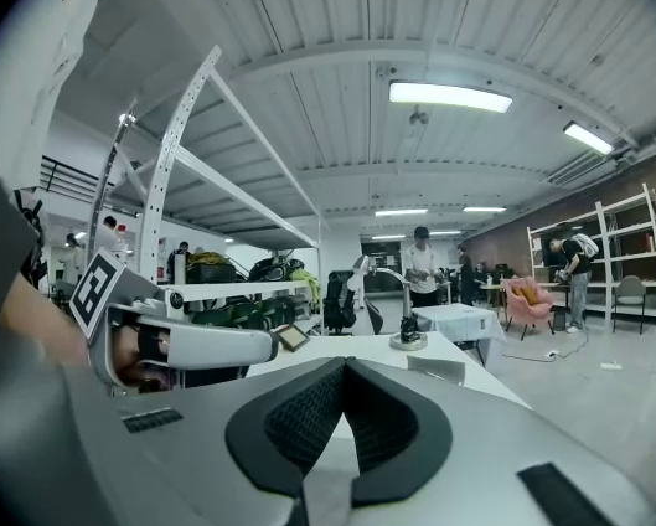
1. Work out which of the point at (473,140) and the case @ (437,370) is closer to the camera.
The case @ (437,370).
2. How far away does the point at (502,174) sit from the point where this was shot in metres?
About 2.35 m.
3. Estimate the distance that separates the point at (502,174) and the case @ (437,370). Measure in metres.
About 3.96 m.
4. The point at (253,321) is how far from the camera in metres?
About 1.12 m.
5. How far from the camera would you say the point at (221,148) is in metres?
About 1.00 m.
6. Which has the larger distance to the camera, the point at (388,197) or the point at (496,326)?
The point at (388,197).
7. Please tell me the depth of the point at (315,133) as seen from the camera. Measure in metres.
About 2.19 m.
